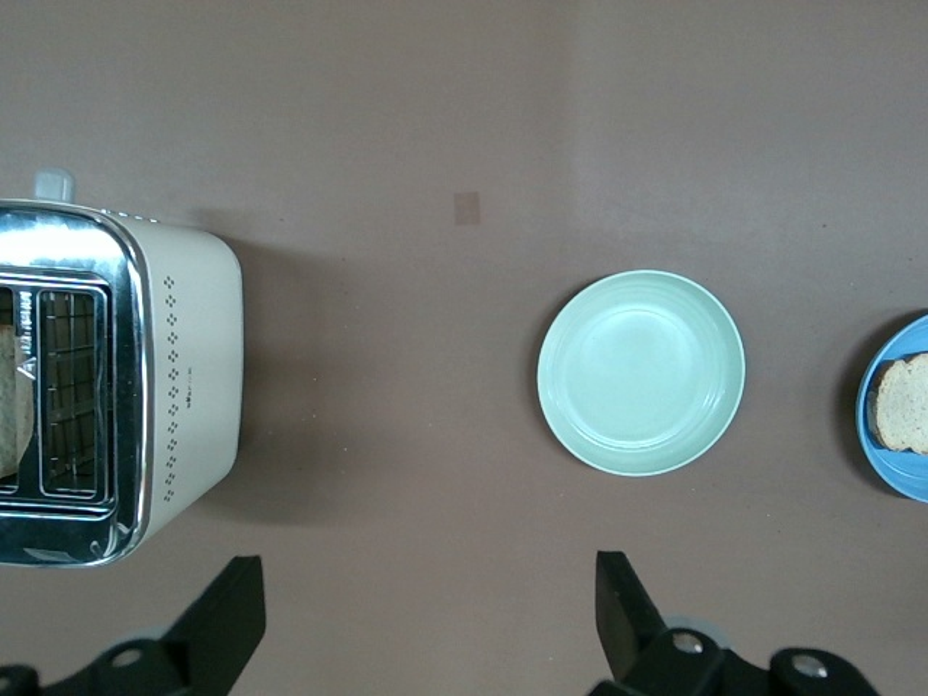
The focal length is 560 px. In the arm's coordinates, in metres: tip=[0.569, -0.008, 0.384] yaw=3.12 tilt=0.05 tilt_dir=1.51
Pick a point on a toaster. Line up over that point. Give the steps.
Toaster: pixel (121, 305)
Going straight down, the gripper lands at: (459, 363)
Offset right in the picture ~ -0.214 m
Offset up in the picture ~ 0.070 m
Picture right, in the arm's axes = (cos(yaw), sin(yaw)) = (cos(3.12), sin(3.12)) = (-1.000, 0.022)
Picture up, in the arm's axes = (-sin(yaw), cos(yaw)) = (-0.022, -1.000)
Move = offset right * picture right + offset up * picture up = -0.214 * (-1.000, 0.022) + 0.070 * (-0.022, -1.000) = (0.212, -0.075) m
New position = tip + move = (0.569, -0.008) + (0.212, -0.075) = (0.781, -0.083) m
Length of the move = sqrt(0.212**2 + (-0.075)**2) = 0.225 m
Already lined up (within 0.02 m)? 0.225 >= 0.02, so no
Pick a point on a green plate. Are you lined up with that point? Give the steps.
Green plate: pixel (643, 354)
Going straight down, the gripper lands at: (459, 363)
Offset right in the picture ~ 0.180 m
Offset up in the picture ~ 0.006 m
Picture right, in the arm's axes = (cos(yaw), sin(yaw)) = (cos(3.12), sin(3.12)) = (-1.000, 0.022)
Picture up, in the arm's axes = (-sin(yaw), cos(yaw)) = (-0.022, -1.000)
Move = offset right * picture right + offset up * picture up = 0.180 * (-1.000, 0.022) + 0.006 * (-0.022, -1.000) = (-0.180, -0.002) m
New position = tip + move = (0.569, -0.008) + (-0.180, -0.002) = (0.389, -0.010) m
Length of the move = sqrt((-0.180)**2 + (-0.002)**2) = 0.180 m
Lined up (within 0.02 m)? 0.180 >= 0.02, so no
